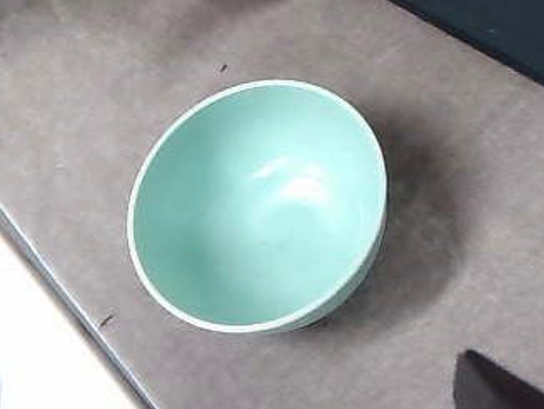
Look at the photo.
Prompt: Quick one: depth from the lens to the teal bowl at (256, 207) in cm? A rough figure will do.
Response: 38 cm

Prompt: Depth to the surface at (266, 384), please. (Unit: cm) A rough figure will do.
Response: 35 cm

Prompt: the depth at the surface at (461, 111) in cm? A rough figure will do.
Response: 37 cm

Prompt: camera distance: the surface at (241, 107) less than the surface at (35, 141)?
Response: yes

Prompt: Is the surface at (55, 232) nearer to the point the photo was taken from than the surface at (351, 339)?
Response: no

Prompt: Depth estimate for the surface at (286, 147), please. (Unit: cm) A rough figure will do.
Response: 37 cm

